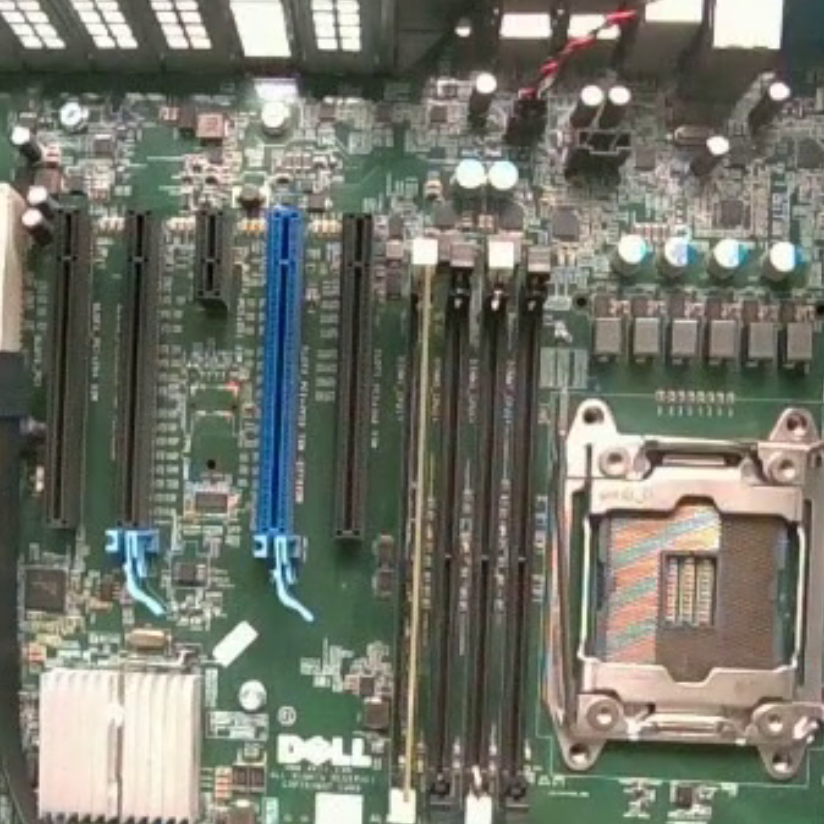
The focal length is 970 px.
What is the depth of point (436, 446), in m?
0.271
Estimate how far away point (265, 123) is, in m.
0.272
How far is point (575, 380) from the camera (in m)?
0.270
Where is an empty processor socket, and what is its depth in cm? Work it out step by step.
Location: (688, 573)
Edges: (683, 744), (698, 439)
Size in pixels = sqrt((698 - 683)**2 + (744 - 439)**2) = 305 px
True size ~ 8.4 cm
Depth = focal length * true size / size in pixels = 970 * 8.4 / 305 = 26.7 cm
